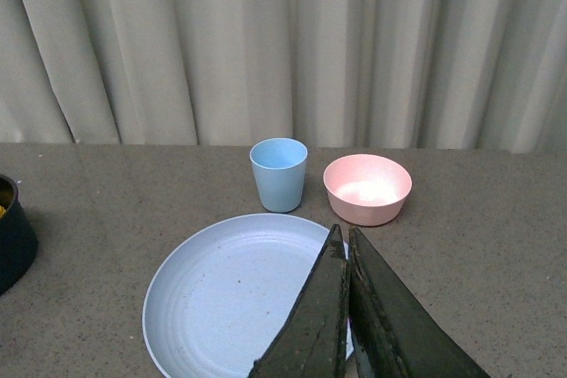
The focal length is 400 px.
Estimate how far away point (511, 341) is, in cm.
37.5
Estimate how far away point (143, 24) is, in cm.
58.5
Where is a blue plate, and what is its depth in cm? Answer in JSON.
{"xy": [212, 300], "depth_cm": 40.9}
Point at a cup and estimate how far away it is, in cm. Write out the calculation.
Pixel: (280, 174)
Edges: (254, 175), (304, 175)
Size in pixels = 304 - 254 = 50 px
Actual size ~ 6.5 cm
Distance = focal length * actual size / size in pixels = 400 * 6.5 / 50 = 52.0 cm
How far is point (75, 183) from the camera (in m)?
0.610
